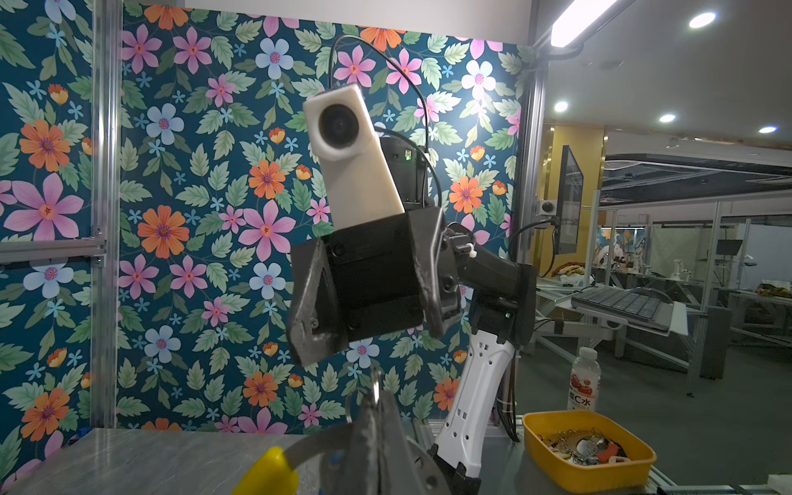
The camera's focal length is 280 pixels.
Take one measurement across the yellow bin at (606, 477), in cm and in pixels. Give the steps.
Physical size ≈ 26.1 cm
Opposite edges: (531, 455), (647, 445)
Apparent size = sqrt((647 - 531)^2 + (455 - 445)^2) = 116 px
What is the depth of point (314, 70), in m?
0.68
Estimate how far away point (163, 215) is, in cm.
68.0
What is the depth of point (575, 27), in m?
0.56
